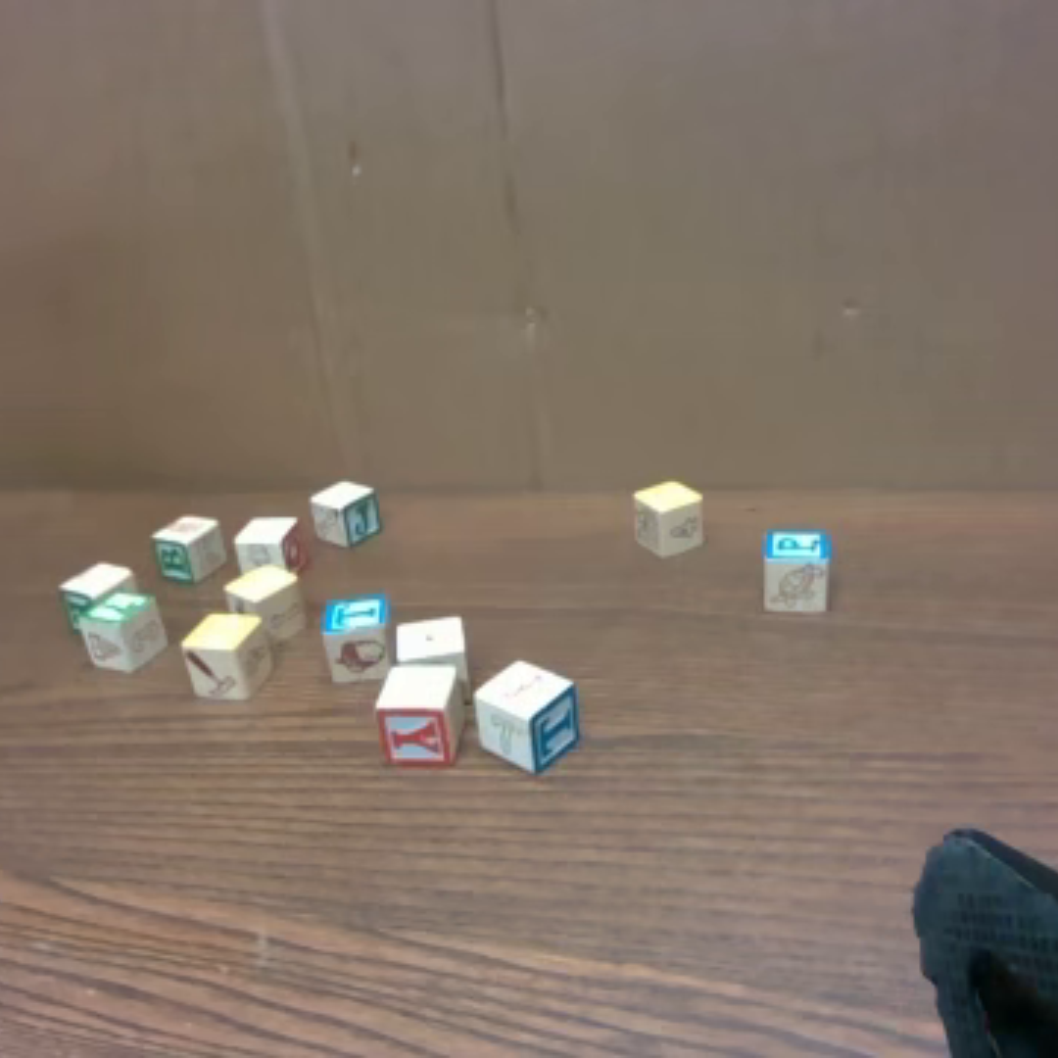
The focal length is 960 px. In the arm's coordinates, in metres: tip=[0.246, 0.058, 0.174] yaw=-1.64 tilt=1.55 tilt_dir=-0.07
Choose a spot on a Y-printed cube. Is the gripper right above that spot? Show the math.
Y-printed cube: at (527, 695)
Going straight down, the gripper lands: below the image
Gap right in the image ≈ 0.004 m
Gap up in the image ≈ 0.249 m
Image right, in the arm's axes = (cos(yaw), sin(yaw)) = (cos(-1.64), sin(-1.64)) = (-0.069, -0.998)
Image up, in the arm's axes = (-sin(yaw), cos(yaw)) = (0.998, -0.069)
Move = gap right × image right + gap up × image up = 0.004 × (-0.069, -0.998) + 0.249 × (0.998, -0.069) = (0.248, -0.021) m
Goal = tip + move = (0.246, 0.058) + (0.248, -0.021) = (0.494, 0.037) m
Length of the move = √(0.248² + (-0.021)²) = 0.249 m
Lined up (within 0.02 m)? 0.249 ≥ 0.02, so no
